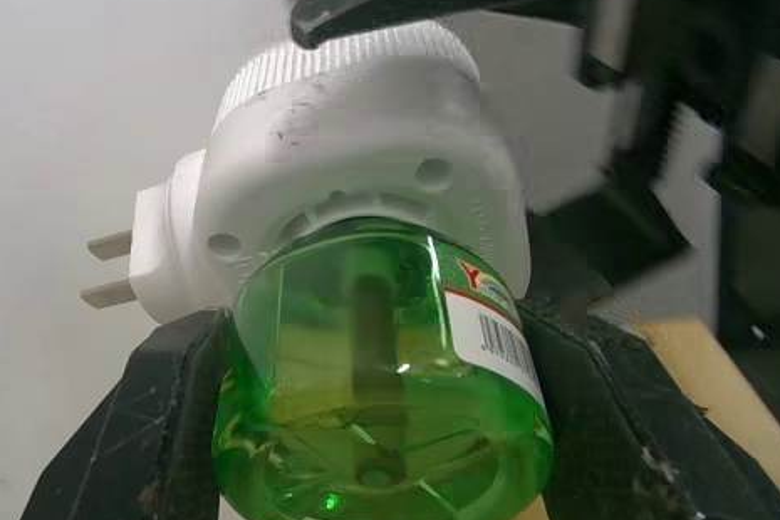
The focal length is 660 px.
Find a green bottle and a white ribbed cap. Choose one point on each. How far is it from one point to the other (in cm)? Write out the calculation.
Green bottle: pixel (383, 425), depth: about 7.6 cm
White ribbed cap: pixel (282, 64), depth: about 10.9 cm
Gap across the image: about 5.4 cm
Depth gap = 10.9 - 7.6 = 3.3 cm
Total distance = sqrt(gap across the image^2 + depth gap^2) = sqrt(5.4^2 + 3.3^2) = 6.3 cm
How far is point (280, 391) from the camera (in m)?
0.076
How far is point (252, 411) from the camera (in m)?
0.078
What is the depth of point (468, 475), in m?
0.081
